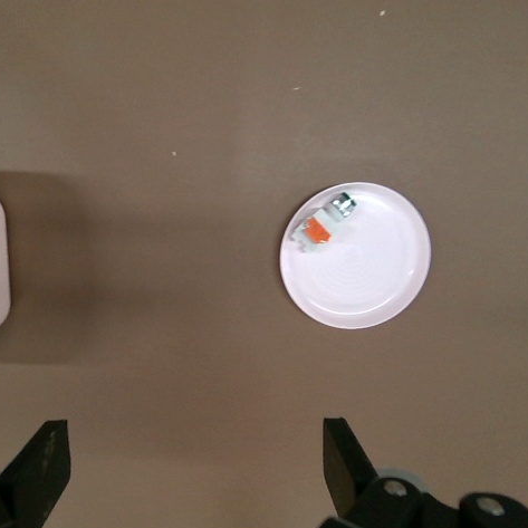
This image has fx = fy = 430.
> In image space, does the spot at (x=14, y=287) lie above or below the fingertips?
above
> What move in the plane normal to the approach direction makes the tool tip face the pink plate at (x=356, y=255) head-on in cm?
18.3 to the right and 3.3 up
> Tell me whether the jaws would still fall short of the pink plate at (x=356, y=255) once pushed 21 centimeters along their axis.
yes
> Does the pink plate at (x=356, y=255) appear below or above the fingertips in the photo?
above
